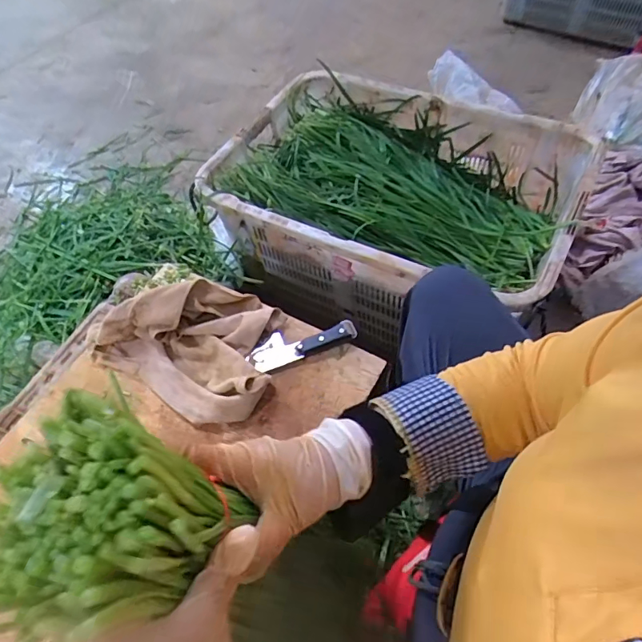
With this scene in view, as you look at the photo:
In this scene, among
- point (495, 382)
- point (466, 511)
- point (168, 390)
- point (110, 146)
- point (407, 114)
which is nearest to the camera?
point (495, 382)

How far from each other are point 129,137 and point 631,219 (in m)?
1.50

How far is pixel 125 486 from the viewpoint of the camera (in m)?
0.20

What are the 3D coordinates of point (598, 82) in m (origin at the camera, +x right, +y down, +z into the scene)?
(0.849, -0.729, 1.413)

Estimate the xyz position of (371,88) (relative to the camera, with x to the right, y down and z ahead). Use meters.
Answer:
(0.115, -0.535, 1.062)

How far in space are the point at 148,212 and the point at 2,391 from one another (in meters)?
0.52

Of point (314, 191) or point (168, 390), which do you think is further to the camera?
point (314, 191)

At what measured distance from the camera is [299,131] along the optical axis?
98.9 centimetres

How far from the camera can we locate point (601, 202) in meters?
1.15

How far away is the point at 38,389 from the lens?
25.89 inches

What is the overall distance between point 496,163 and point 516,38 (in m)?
1.62

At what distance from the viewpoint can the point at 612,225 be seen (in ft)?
3.69

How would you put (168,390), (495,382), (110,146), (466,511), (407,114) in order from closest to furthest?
(495,382) < (466,511) < (168,390) < (407,114) < (110,146)

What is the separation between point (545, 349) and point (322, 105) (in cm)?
91.9

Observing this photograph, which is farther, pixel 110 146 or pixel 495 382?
pixel 110 146

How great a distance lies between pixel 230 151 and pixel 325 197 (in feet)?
0.69

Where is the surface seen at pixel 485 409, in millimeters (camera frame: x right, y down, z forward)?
(133, 71, 372)

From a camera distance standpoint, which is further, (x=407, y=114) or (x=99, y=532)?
(x=407, y=114)

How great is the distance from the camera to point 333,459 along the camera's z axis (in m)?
0.32

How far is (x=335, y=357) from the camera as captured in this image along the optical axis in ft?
2.14

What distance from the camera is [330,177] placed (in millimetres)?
963

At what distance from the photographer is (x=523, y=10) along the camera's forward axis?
90.54 inches

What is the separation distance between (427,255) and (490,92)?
3.415 ft
